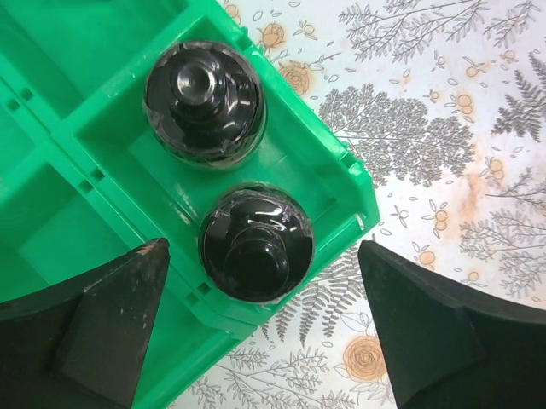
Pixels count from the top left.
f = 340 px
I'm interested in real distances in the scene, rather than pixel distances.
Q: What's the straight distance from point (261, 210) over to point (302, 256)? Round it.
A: Approx. 3 centimeters.
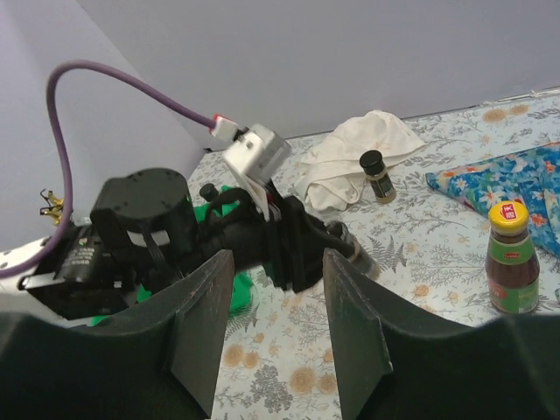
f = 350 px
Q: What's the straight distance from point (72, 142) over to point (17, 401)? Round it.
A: Approx. 100 centimeters.
